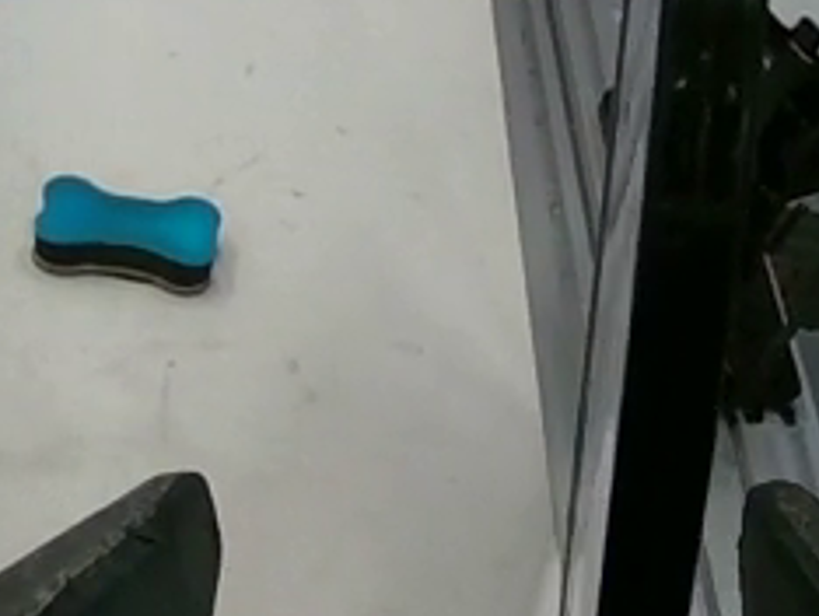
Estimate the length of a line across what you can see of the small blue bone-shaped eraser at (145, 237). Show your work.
Real size ≈ 7.1 cm
Endpoints: (36, 219), (216, 249)
Size in pixels = √((216 - 36)² + (249 - 219)²) = 182 px
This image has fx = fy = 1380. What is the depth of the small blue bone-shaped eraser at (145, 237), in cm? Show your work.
Distance = focal length · real size / size in pixels = 1380 · 7.1 / 182 = 53.8 cm
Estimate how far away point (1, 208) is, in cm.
57.1
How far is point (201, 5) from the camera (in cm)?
69.2
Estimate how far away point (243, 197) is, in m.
0.62
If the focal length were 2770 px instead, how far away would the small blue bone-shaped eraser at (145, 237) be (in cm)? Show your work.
Distance = focal length · real size / size in pixels = 2770 · 7.1 / 182 = 108.1 cm
